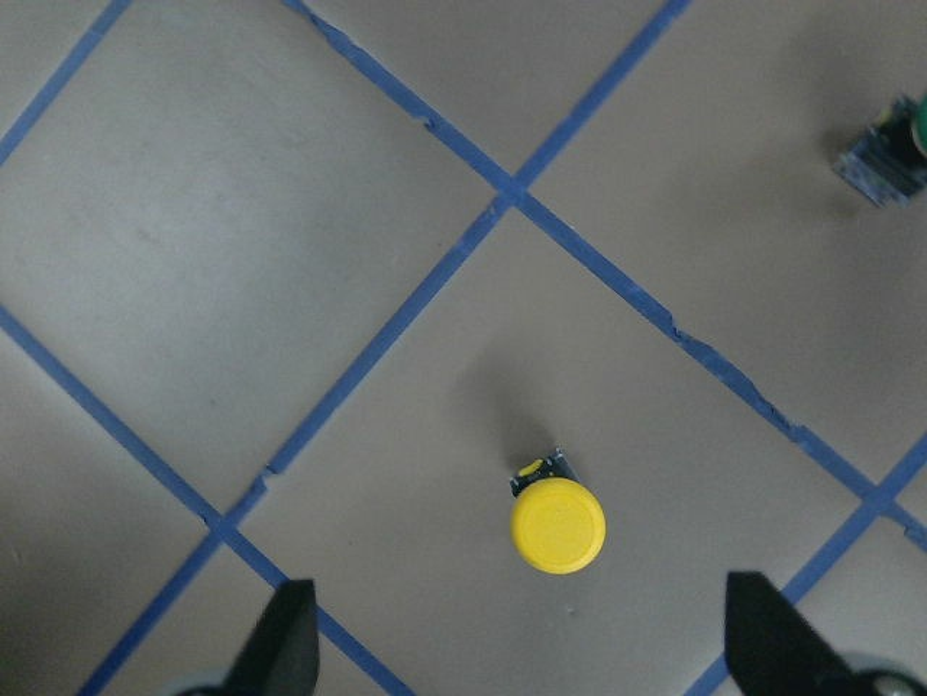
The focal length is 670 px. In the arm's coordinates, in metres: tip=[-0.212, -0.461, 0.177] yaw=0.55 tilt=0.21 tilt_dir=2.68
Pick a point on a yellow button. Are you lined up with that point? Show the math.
Yellow button: at (558, 518)
Where the gripper would land: (529, 515)
Offset right in the picture ~ 0.011 m
Offset up in the picture ~ -0.001 m
Picture right, in the arm's axes = (cos(yaw), sin(yaw)) = (cos(0.55), sin(0.55)) = (0.853, 0.523)
Picture up, in the arm's axes = (-sin(yaw), cos(yaw)) = (-0.523, 0.853)
Move = offset right * picture right + offset up * picture up = 0.011 * (0.853, 0.523) + (-0.001) * (-0.523, 0.853) = (0.010, 0.005) m
Goal = tip + move = (-0.212, -0.461) + (0.010, 0.005) = (-0.202, -0.456) m
Length of the move = sqrt(0.010**2 + 0.005**2) = 0.011 m
Lined up (within 0.02 m)? 0.011 < 0.02, so yes
